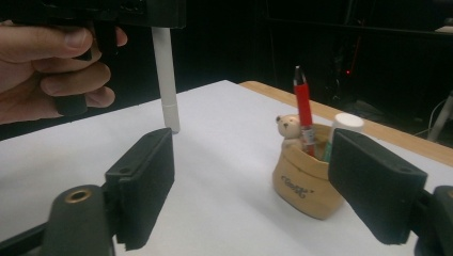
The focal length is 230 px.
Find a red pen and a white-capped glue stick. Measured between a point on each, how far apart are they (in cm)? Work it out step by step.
Red pen: at (300, 85), depth ≈ 20.2 cm
White-capped glue stick: at (348, 122), depth ≈ 21.4 cm
Difference in the image plane ≈ 5.8 cm
Depth difference = 21.4 − 20.2 = 1.2 cm
Straight-line distance = √(difference in the image plane² + depth difference²) = √(5.8² + 1.2²) = 5.9 cm
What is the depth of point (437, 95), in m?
1.443
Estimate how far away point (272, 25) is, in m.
1.361
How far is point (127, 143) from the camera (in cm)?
37.2
